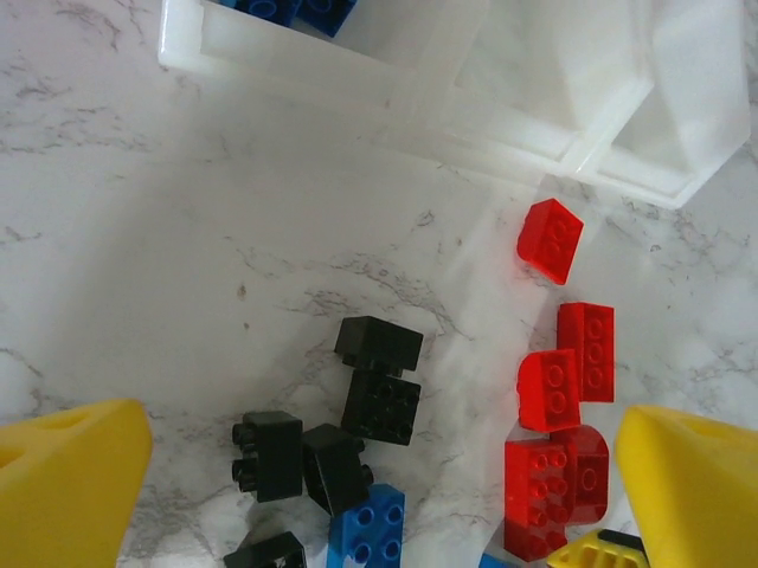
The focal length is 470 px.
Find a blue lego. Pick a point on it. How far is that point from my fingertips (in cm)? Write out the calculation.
Where the fingertips would meet: at (382, 426), depth ≈ 9.5 cm
Blue lego: at (367, 533), depth ≈ 21.8 cm
Ahead = object depth - fingertip depth = 21.8 - 9.5 = 12.3 cm
Right of the fingertips ≈ -0.6 cm
Down from the fingertips ≈ 8.9 cm
Straight-line distance = sqrt(ahead^2 + right^2 + down^2) = sqrt(12.3^2 + (-0.6)^2 + 8.9^2) = 15.2 cm
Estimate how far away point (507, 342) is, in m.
0.296
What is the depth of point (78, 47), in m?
0.202
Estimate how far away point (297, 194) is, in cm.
24.2
